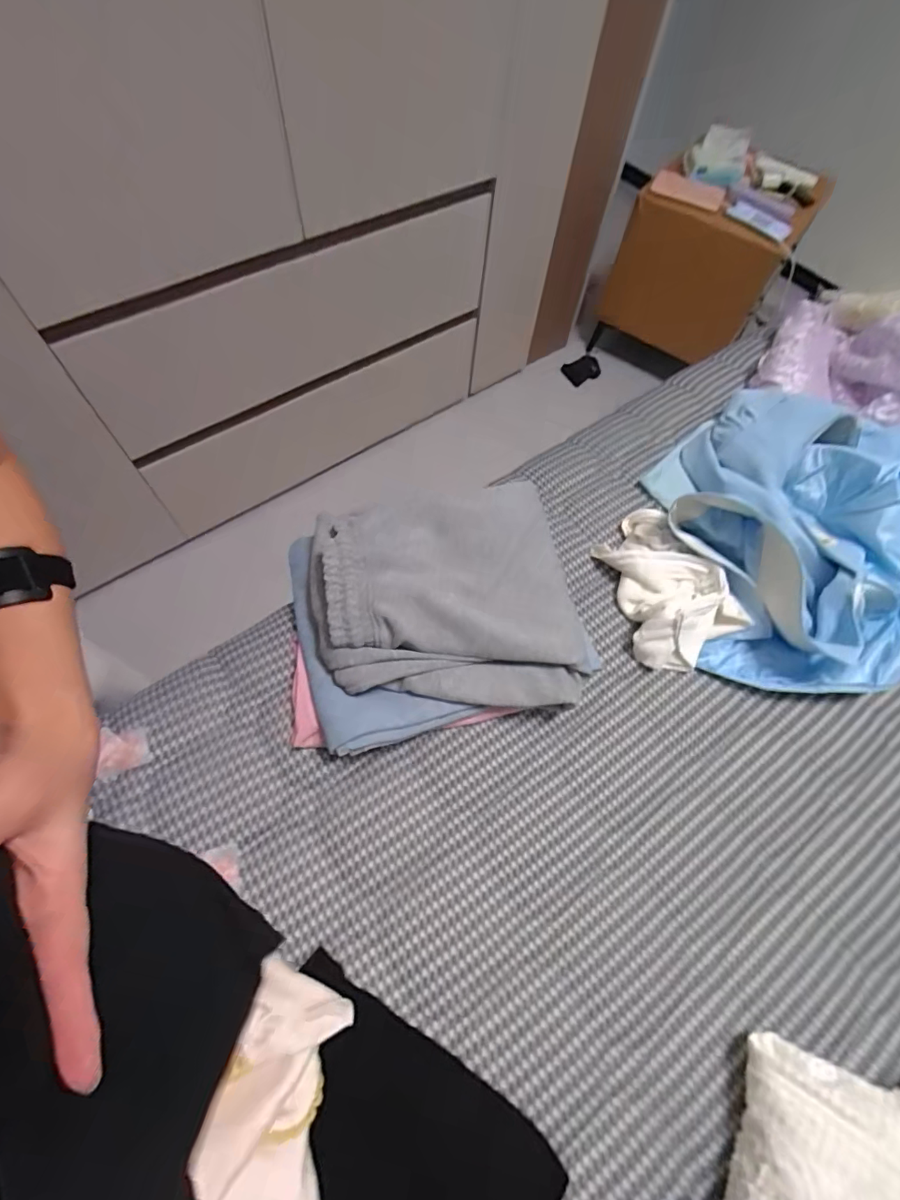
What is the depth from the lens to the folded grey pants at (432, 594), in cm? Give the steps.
Edge pixels: (306, 594), (569, 594)
Actual size parallel to the image plane ≈ 30.2 cm
Size in pixels = 569 − 306 = 263 px
Focal length ≈ 500 px
Distance from the camera = focal length × actual size / size in pixels = 500 × 30.2 / 263 = 57.4 cm
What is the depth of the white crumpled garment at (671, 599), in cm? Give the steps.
Edge pixels: (622, 520), (699, 657)
Actual size parallel to the image plane ≈ 20.7 cm
Size in pixels = √((699 − 622)² + (657 − 520)²) = 157 px
Distance from the camera = focal length × actual size / size in pixels = 500 × 20.7 / 157 = 65.9 cm
